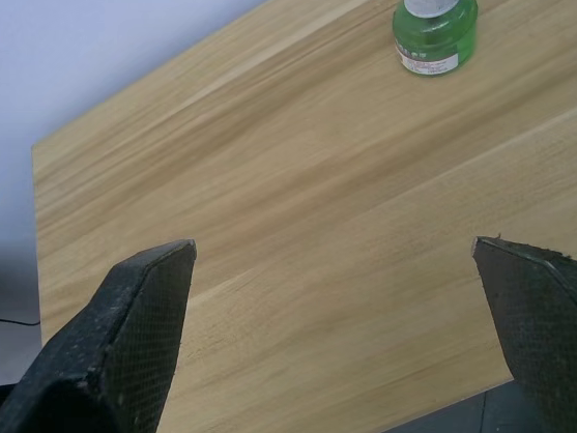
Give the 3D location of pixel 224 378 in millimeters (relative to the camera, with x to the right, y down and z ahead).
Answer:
(-35, 89, 225)

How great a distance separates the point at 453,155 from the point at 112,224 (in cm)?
24.6

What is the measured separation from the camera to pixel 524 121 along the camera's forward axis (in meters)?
0.21

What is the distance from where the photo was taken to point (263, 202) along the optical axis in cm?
25.8

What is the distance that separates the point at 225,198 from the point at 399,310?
0.439ft

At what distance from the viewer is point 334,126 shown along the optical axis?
0.841 ft

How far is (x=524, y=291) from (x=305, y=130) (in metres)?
0.20

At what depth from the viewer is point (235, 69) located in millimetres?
316

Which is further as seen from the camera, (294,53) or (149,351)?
(294,53)

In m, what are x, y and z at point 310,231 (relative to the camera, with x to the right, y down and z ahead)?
(0.013, 0.009, 0.237)

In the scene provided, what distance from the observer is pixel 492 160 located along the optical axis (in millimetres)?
209

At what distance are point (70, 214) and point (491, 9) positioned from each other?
13.32 inches

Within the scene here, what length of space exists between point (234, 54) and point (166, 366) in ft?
0.96

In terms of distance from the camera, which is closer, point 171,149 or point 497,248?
point 497,248

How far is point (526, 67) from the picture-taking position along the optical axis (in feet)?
0.71

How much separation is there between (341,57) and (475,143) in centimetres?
11.1

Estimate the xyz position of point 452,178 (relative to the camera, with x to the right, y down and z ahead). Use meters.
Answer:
(0.087, -0.020, 0.215)

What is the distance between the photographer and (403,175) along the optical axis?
22.5 centimetres

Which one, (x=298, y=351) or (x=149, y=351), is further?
(x=298, y=351)

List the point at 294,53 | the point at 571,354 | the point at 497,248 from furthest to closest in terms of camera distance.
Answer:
the point at 294,53
the point at 497,248
the point at 571,354

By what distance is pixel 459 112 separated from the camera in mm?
225

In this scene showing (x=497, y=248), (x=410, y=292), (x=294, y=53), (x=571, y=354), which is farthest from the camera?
(x=294, y=53)

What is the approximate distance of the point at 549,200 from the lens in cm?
19.3
